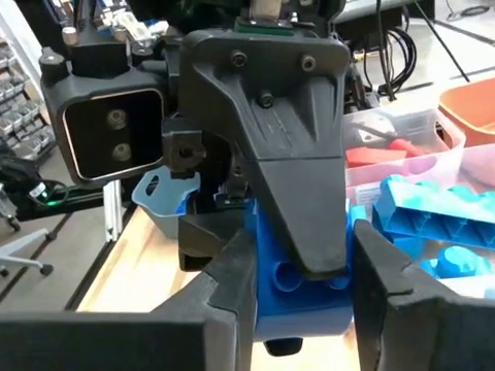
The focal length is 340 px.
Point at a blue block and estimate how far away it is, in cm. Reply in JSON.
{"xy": [458, 263], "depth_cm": 24.7}
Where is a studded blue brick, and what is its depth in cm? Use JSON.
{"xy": [304, 307], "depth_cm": 8.9}
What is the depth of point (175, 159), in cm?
14.5
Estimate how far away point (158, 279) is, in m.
0.415
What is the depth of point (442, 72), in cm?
240.8
